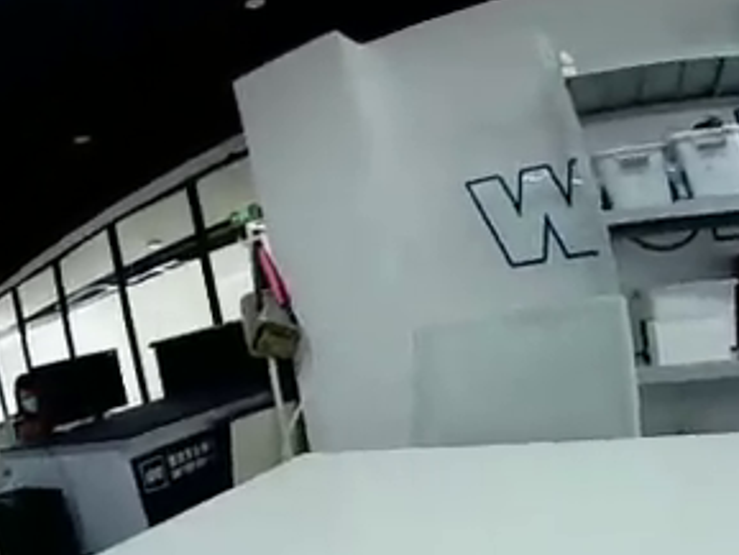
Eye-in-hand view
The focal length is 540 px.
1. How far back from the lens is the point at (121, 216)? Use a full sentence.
Seen from the camera, the point at (121, 216) lies at a depth of 404.0 centimeters.
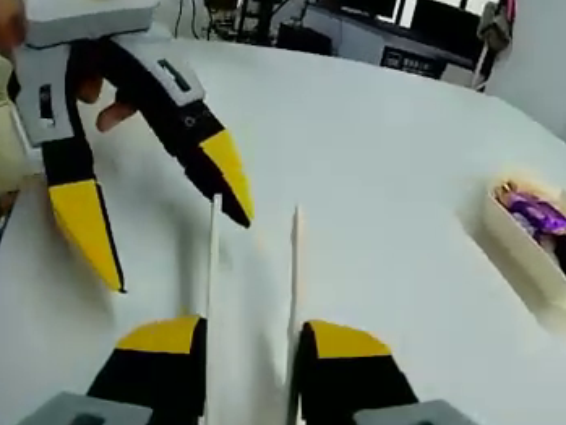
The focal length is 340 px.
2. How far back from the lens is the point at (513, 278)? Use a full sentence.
Seen from the camera, the point at (513, 278) lies at a depth of 21.9 centimeters.
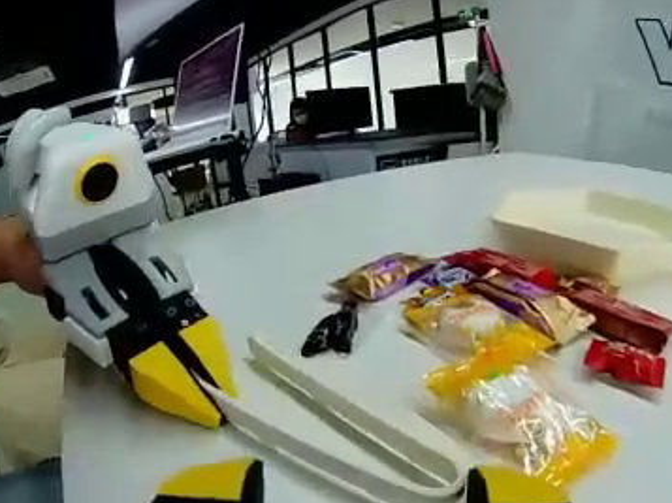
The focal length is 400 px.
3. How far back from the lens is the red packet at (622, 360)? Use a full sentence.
Seen from the camera, the red packet at (622, 360) lies at a depth of 14.6 centimeters.
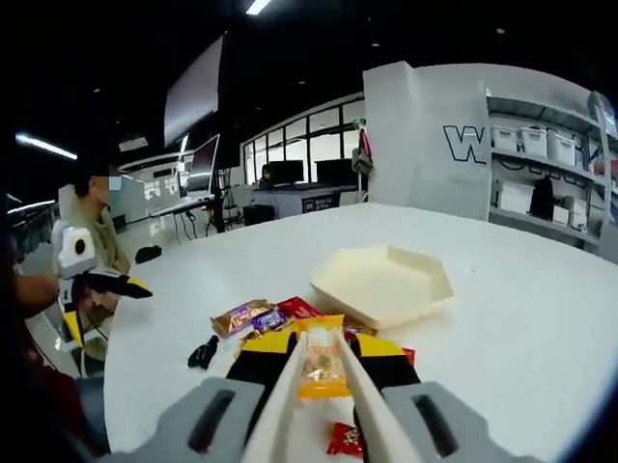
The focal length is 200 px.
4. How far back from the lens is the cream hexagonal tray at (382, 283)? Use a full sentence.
Seen from the camera, the cream hexagonal tray at (382, 283) lies at a depth of 31.3 centimeters.
